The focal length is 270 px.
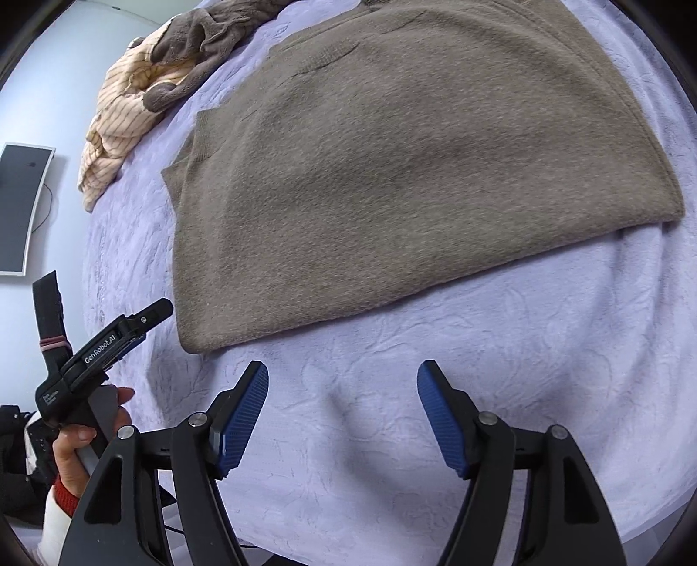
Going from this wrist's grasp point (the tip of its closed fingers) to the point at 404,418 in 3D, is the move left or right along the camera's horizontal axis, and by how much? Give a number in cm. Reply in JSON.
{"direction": "right", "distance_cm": 3.3}

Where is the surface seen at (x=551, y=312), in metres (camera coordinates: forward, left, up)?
(0.104, -0.104, -0.010)

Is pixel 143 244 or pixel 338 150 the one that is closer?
pixel 338 150

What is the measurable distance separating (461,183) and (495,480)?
13.7 centimetres

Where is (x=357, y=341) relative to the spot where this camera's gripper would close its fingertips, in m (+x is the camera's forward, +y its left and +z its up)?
(0.023, -0.007, 0.009)

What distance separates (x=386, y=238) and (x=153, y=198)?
1.155 feet

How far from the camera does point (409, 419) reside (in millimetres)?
134

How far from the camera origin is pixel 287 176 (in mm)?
168

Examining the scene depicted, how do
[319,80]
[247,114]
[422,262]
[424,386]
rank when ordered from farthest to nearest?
[247,114] > [319,80] > [422,262] > [424,386]

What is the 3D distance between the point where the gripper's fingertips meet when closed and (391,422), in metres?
0.046

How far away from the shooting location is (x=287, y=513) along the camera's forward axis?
0.166 m

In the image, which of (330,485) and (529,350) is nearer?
(529,350)

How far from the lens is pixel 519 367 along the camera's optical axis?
110mm

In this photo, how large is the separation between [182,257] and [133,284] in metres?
0.189

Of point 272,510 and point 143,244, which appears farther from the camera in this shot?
point 143,244

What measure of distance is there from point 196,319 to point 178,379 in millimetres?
92

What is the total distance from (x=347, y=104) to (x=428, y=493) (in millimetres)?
251

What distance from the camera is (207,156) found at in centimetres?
23.9

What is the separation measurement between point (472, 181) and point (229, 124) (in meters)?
0.237

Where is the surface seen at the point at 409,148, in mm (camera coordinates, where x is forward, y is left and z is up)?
(137, -39, 85)

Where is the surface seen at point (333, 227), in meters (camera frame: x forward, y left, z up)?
(0.161, 0.006, 0.041)

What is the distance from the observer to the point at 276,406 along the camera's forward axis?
0.575 feet

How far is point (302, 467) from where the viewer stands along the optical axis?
16.2 cm

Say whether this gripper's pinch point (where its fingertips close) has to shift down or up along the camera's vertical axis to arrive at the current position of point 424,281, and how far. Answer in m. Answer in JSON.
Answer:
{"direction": "up", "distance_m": 0.042}

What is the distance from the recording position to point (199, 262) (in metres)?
0.212

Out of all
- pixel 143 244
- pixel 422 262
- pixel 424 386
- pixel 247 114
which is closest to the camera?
pixel 424 386

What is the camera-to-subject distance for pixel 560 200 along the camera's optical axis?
10.1cm
